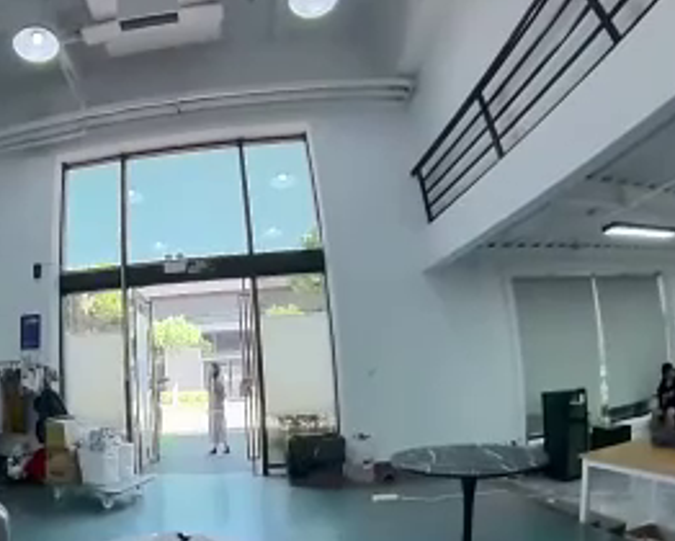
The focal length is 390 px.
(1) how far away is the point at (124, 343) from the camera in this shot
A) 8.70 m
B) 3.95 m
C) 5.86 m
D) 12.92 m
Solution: B
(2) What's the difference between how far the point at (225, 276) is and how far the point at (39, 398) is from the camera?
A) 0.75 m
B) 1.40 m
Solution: B
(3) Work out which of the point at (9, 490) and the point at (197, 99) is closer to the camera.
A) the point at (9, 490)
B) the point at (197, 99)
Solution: A
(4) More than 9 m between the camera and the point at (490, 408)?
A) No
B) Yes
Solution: A
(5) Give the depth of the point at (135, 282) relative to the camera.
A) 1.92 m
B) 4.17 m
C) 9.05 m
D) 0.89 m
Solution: B
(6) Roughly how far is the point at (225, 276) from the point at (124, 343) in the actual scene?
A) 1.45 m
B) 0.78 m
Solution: A
